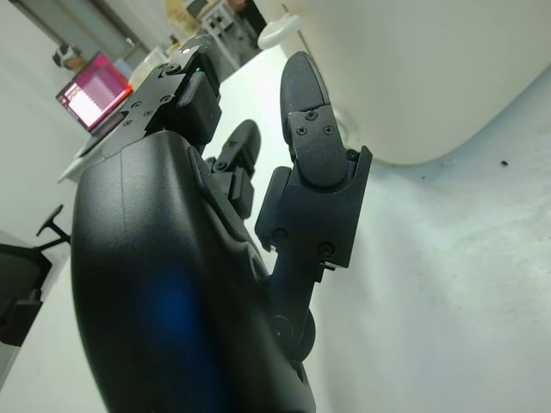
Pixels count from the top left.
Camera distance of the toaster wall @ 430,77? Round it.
12 centimeters
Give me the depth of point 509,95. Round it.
14 centimeters
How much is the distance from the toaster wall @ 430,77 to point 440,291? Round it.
10 centimeters
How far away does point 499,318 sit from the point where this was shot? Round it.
11 centimeters
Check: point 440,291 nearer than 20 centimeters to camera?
yes
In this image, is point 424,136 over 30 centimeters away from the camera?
no
